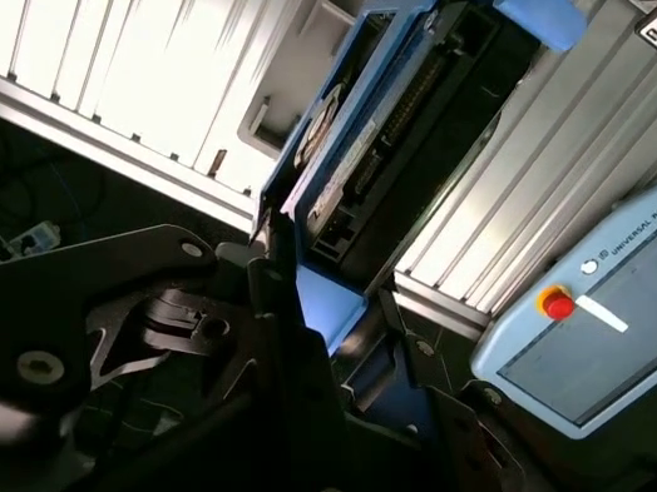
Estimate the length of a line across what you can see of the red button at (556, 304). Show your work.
Actual span ≈ 3.1 cm
Edges: (547, 295), (569, 316)
Apparent span = sqrt((569 - 547)^2 + (316 - 295)^2) = 30 px
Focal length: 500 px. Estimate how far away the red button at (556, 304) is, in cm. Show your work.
Depth = focal length * actual span / apparent span = 500 * 3.1 / 30 = 51.7 cm
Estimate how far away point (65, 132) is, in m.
0.474
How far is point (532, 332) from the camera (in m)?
0.557
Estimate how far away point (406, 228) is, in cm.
13.3
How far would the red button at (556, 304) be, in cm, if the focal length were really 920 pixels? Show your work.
Depth = focal length * actual span / apparent span = 920 * 3.1 / 30 = 95.1 cm
